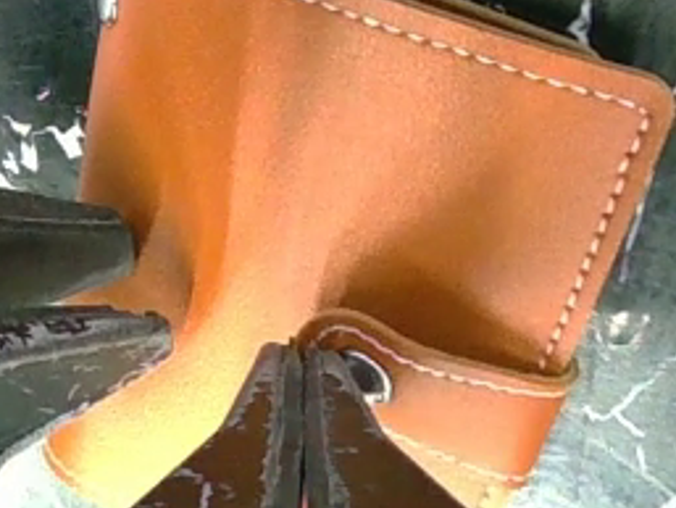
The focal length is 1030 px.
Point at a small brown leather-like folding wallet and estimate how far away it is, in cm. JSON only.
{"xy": [351, 161], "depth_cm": 14.1}
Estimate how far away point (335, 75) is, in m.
0.137
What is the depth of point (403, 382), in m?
0.144
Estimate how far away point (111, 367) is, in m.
0.150
